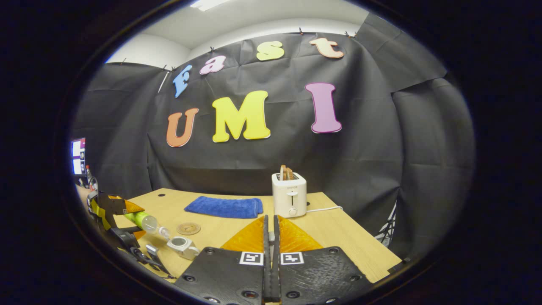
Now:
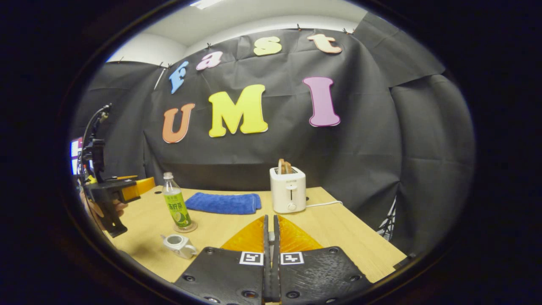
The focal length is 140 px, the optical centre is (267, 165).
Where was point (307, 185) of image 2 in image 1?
[308, 191]
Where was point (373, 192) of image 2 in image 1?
[373, 197]
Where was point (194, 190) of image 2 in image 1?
[197, 194]
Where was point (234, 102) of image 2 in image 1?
[237, 108]
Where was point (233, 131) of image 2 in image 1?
[236, 137]
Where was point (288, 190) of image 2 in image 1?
[289, 196]
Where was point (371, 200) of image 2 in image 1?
[372, 205]
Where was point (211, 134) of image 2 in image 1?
[214, 139]
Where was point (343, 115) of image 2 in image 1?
[345, 121]
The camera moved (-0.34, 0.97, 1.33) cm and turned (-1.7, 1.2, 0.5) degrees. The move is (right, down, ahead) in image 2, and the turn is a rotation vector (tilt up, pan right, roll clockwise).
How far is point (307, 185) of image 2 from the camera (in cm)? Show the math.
Match in image 1: (308, 191)
Lens distortion: small
With the camera's turn undone = (308, 191) rotated by (1.7, -1.2, -0.5) degrees = (305, 186)
Disparity in x = 305 - 307 = -2 px, too small to triangulate
Depth by eye ≈ 68.0 cm
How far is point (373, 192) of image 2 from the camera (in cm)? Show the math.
Match in image 1: (373, 197)
Lens distortion: too large to triangulate
Depth by eye ≈ 49.9 cm
